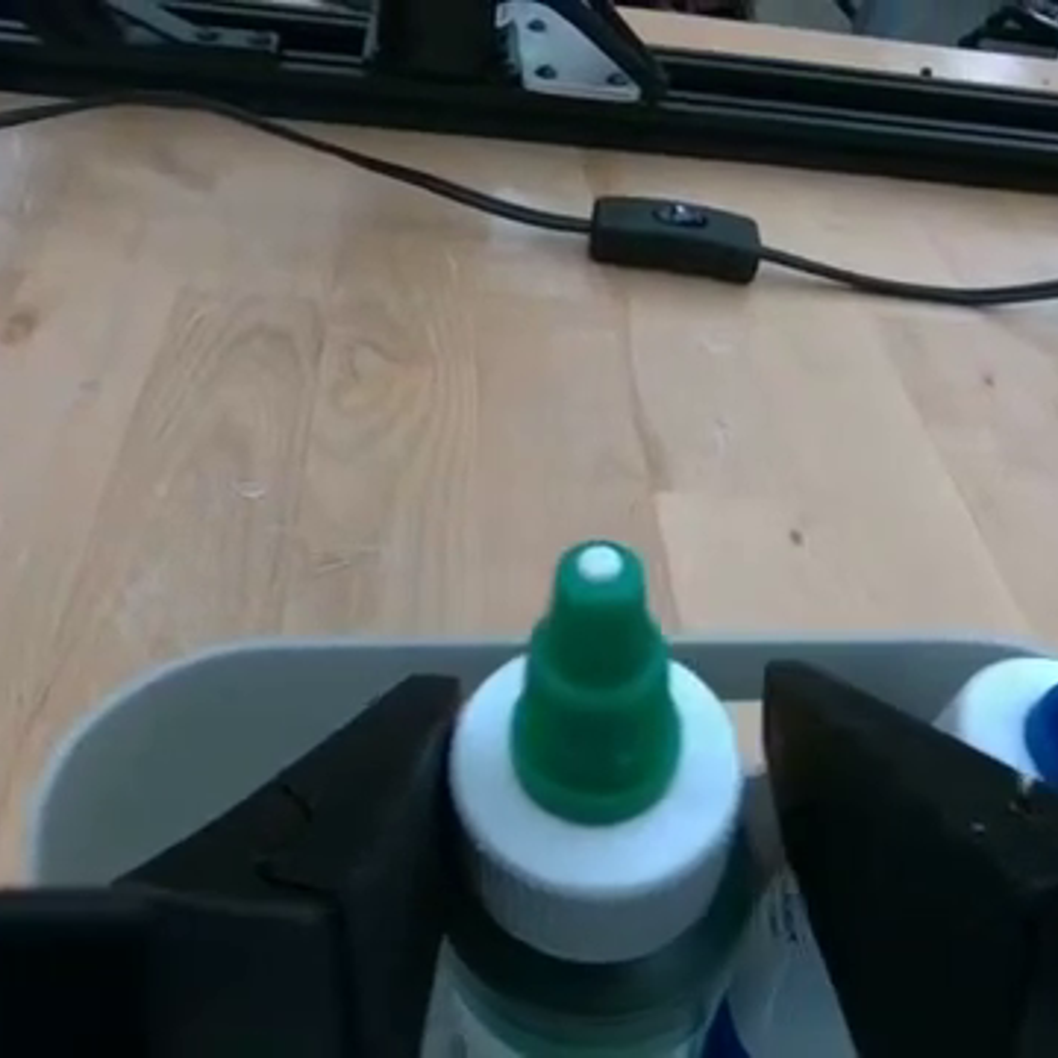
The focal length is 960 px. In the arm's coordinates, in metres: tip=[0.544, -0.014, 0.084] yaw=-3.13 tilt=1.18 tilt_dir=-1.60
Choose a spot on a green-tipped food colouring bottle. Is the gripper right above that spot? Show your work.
Green-tipped food colouring bottle: pixel (592, 771)
Where the gripper would land: (533, 994)
Error right in the picture ≈ -0.007 m, after correcting for the viewing angle (in raw pixels, the point is right of the landing spot)
Error up in the picture ≈ -0.021 m, after correcting for the viewing angle (in raw pixels, the point is above the landing spot)
Picture right, in the arm's axes = (cos(yaw), sin(yaw)) = (cos(-3.13), sin(-3.13)) = (-1.000, -0.012)
Picture up, in the arm's axes = (-sin(yaw), cos(yaw)) = (0.012, -1.000)
Move = error right × picture right + error up × picture up = -0.007 × (-1.000, -0.012) + (-0.021) × (0.012, -1.000) = (0.007, 0.021) m
Goal = tip + move = (0.544, -0.014) + (0.007, 0.021) = (0.551, 0.007) m
Length of the move = √(0.007² + 0.021²) = 0.022 m
Lined up (within 0.02 m)? 0.022 ≥ 0.02, so no
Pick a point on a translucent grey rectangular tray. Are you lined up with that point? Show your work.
Translucent grey rectangular tray: pixel (139, 771)
Where the gripper would land: (533, 994)
Error right in the picture ≈ -0.055 m
Error up in the picture ≈ -0.004 m
Picture right, in the arm's axes = (cos(yaw), sin(yaw)) = (cos(-3.13), sin(-3.13)) = (-1.000, -0.012)
Picture up, in the arm's axes = (-sin(yaw), cos(yaw)) = (0.012, -1.000)
Move = error right × picture right + error up × picture up = -0.055 × (-1.000, -0.012) + (-0.004) × (0.012, -1.000) = (0.055, 0.005) m
Goal = tip + move = (0.544, -0.014) + (0.055, 0.005) = (0.599, -0.009) m
Length of the move = √(0.055² + 0.005²) = 0.055 m
Lined up (within 0.02 m)? 0.055 ≥ 0.02, so no
